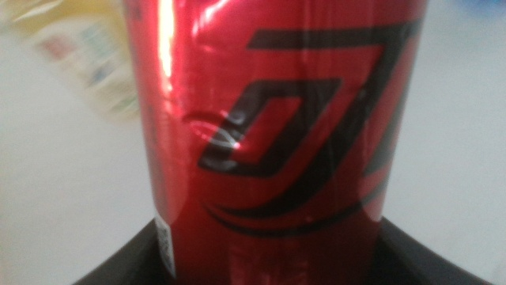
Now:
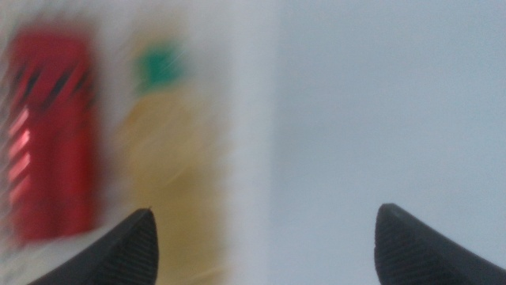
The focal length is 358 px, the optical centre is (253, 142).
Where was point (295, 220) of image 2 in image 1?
out of view
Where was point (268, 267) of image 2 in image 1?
out of view
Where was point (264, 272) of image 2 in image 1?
out of view
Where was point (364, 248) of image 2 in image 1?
out of view
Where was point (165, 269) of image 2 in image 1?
out of view
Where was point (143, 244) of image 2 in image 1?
on the gripper
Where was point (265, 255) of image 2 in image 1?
out of view
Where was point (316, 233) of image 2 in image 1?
out of view
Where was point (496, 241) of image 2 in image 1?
out of view
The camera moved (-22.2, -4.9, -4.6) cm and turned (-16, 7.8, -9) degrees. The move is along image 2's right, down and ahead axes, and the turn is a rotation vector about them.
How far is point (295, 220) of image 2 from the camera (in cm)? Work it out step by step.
In image 1: out of view, so can't triangulate
Depth by eye ≈ 33.0 cm
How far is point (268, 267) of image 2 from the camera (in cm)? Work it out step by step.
In image 1: out of view, so can't triangulate
Depth by eye ≈ 32.4 cm
